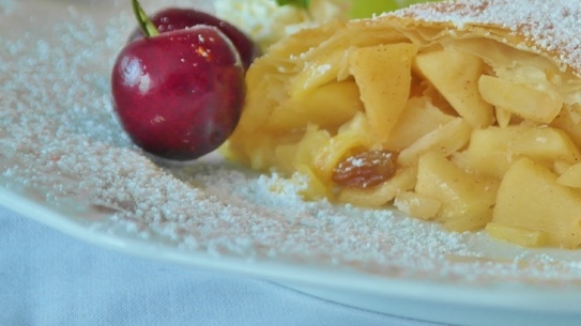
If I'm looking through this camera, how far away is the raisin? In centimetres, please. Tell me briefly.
Measured from the camera, the raisin is 35.8 cm away.
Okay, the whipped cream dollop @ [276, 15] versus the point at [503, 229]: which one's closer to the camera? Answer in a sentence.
Looking at the whipped cream dollop @ [276, 15] and the point at [503, 229], what sits nearer the lens is the point at [503, 229].
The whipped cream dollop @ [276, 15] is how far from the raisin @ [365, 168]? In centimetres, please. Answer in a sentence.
Taking depth into account, the raisin @ [365, 168] and the whipped cream dollop @ [276, 15] are 5.2 cm apart.
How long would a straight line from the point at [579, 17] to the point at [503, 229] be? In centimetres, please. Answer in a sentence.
The vector from the point at [579, 17] to the point at [503, 229] has a length of 4.5 cm.
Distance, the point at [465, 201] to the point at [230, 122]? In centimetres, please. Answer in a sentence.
The distance of the point at [465, 201] from the point at [230, 122] is about 4.8 cm.
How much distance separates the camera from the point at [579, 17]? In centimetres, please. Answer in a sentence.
The distance between the lens and the point at [579, 17] is 36.2 cm.
